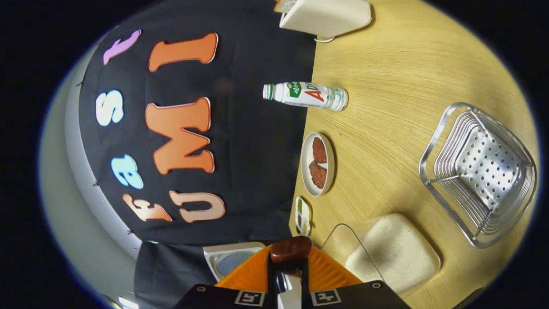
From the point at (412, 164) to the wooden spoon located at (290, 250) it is 0.21 m.
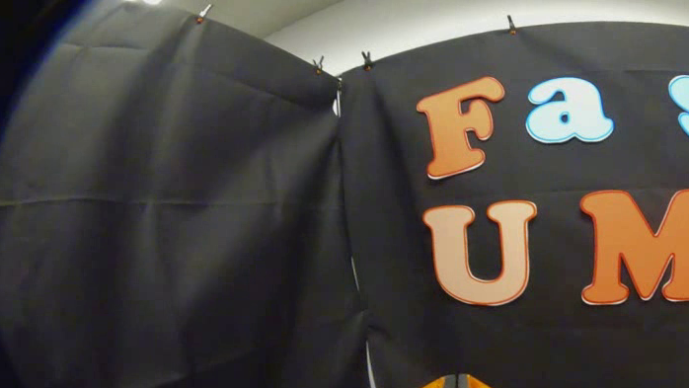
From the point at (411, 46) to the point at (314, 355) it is 1.38 m.
